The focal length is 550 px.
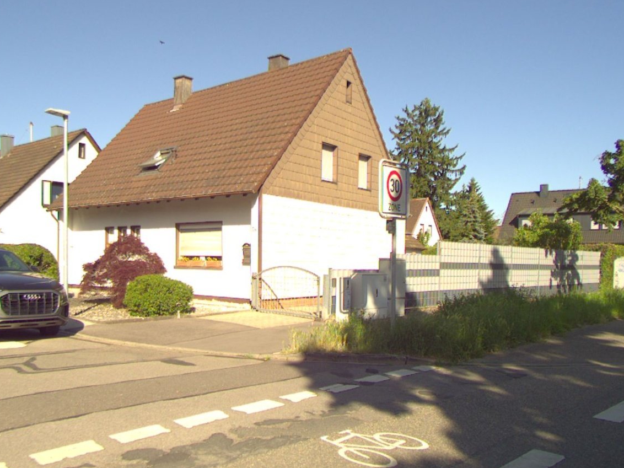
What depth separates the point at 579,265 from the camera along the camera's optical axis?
25578mm

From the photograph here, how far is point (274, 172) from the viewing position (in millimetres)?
14855

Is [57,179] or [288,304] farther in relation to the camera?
[57,179]

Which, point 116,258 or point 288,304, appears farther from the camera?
point 288,304

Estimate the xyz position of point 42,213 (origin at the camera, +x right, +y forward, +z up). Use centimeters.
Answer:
(-1286, 2464, 101)

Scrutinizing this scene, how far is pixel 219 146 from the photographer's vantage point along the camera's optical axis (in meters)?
16.9

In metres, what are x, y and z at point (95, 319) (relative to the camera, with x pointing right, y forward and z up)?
(-4.70, 11.30, -1.79)

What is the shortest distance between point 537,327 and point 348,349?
4.85m

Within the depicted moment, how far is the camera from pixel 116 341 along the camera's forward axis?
936 centimetres

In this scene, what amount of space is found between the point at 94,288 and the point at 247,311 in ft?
14.9

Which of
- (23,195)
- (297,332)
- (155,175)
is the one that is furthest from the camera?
(23,195)

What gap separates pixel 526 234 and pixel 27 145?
84.2ft

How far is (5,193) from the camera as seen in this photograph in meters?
23.8

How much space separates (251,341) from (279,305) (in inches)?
210

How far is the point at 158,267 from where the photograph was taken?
50.0ft

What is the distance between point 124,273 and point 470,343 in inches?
344

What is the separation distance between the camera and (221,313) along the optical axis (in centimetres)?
1338

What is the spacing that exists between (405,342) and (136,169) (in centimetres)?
1271

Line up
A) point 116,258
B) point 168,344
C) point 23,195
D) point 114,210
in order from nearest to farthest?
point 168,344
point 116,258
point 114,210
point 23,195

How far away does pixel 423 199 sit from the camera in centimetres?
6231

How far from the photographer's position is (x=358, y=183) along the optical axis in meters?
18.5

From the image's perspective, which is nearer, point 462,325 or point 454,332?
point 454,332

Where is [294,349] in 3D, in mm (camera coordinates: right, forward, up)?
(-294, 8949, -1814)
